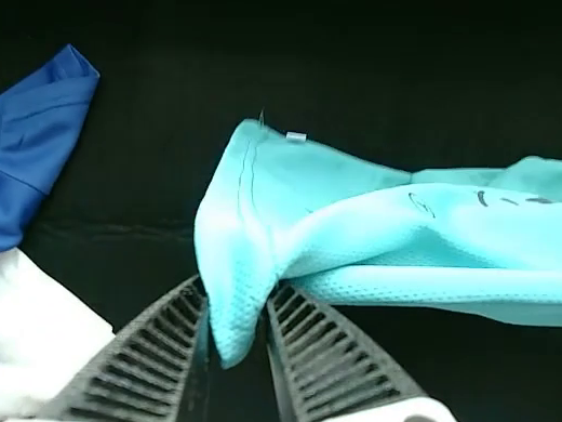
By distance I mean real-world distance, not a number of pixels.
Q: Judging from the image, how far is the point at [136, 361] from the point at [128, 92]? Reply in plain English.
A: About 28.5 cm, straight-line.
Q: How far from the camera would you say the point at [126, 128] is? Reply in plain English.
A: The point at [126, 128] sits about 34.2 cm away.
Q: Measure the straight-line distance from the point at [126, 128] to the point at [310, 396]. Reply in plain English.
A: About 29.3 cm apart.
Q: Determine whether the point at [128, 92] or the point at [136, 361] is closer to the camera. Reply in plain English.
A: Closer: the point at [136, 361]
Q: What is the depth value of the point at [310, 396]? Reply in plain English.
A: The camera is 8.7 cm from the point at [310, 396].
Q: Please estimate how far the point at [137, 150] lies from the point at [322, 388]. Reply in plain English.
A: It comes to 28.2 cm.
